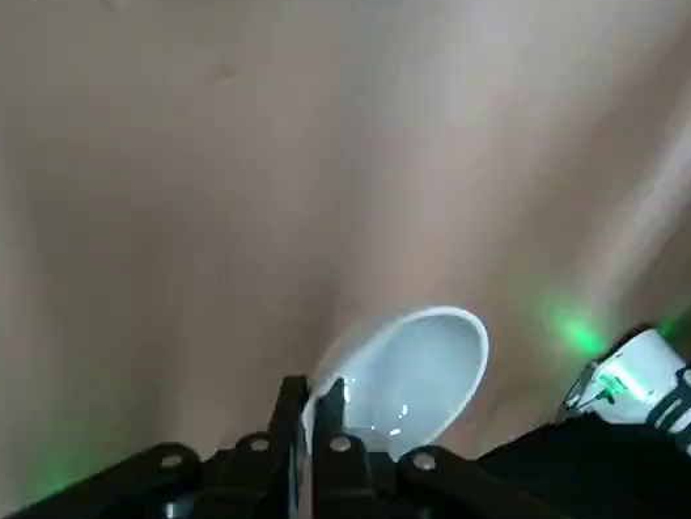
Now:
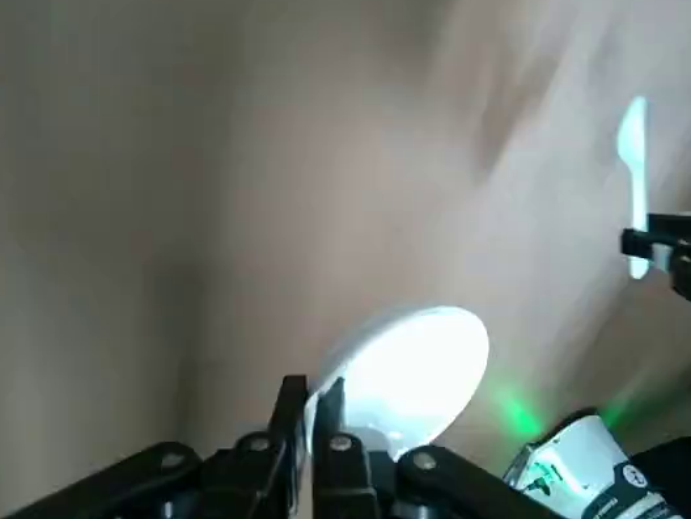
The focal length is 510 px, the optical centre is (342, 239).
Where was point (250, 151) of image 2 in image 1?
[400, 113]
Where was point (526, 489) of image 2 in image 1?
[593, 400]
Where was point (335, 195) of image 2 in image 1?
[461, 146]
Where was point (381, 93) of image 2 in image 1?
[505, 51]
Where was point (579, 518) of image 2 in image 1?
[643, 421]
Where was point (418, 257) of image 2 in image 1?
[520, 195]
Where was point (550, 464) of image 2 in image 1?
[614, 376]
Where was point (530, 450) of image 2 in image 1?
[595, 365]
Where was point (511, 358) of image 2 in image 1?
[586, 281]
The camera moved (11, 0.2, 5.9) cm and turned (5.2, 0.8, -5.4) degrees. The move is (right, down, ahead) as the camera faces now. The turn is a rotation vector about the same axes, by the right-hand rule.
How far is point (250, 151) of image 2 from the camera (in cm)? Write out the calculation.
In image 1: (400, 113)
Lens distortion: small
With the camera's turn undone = (400, 113) rotated by (-5.2, -0.8, 5.4) degrees = (401, 167)
Shift in x = 401 - 250 = 151 px
Pixels from centre = 401 - 342 = 59 px
Depth = (focal length * move right - pixels from centre * move ahead) / shift = (510 * 11 - 59 * 5.9) / 151 = (5610 - 348.1) / 151 = 5261.9 / 151 = 34.8 cm
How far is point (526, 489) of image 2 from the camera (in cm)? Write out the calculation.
In image 1: (593, 400)
Lens distortion: small
With the camera's turn undone = (593, 400) rotated by (-5.2, -0.8, 5.4) degrees = (574, 475)
Shift in x = 574 - 526 = 48 px
Pixels from centre = 574 - 342 = 232 px
Depth = (focal length * move right - pixels from centre * move ahead) / shift = (510 * 11 - 232 * 5.9) / 48 = (5610 - 1368.8) / 48 = 4241.2 / 48 = 88.4 cm
